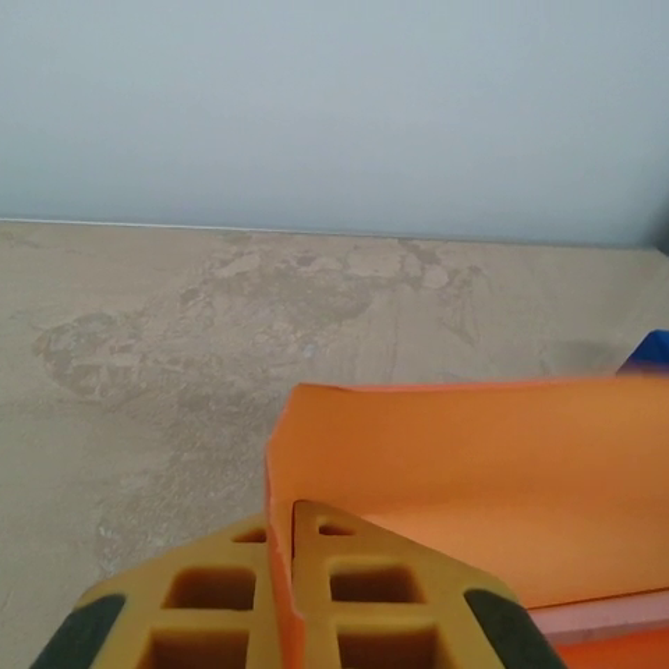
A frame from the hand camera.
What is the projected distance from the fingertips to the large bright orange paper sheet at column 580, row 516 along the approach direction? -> approximately 0.022 m
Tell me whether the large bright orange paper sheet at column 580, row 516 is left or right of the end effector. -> right
